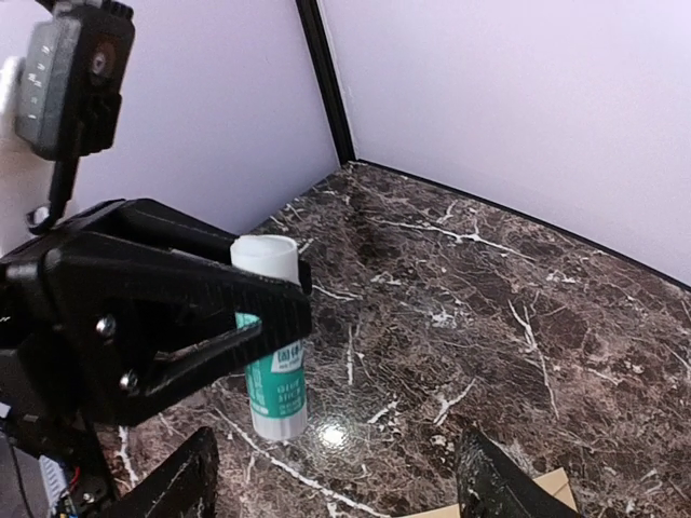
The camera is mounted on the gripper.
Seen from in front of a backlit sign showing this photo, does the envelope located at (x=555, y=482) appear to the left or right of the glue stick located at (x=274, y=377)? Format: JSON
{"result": "right"}
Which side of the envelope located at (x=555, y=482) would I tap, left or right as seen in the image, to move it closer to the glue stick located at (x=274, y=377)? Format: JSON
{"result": "right"}
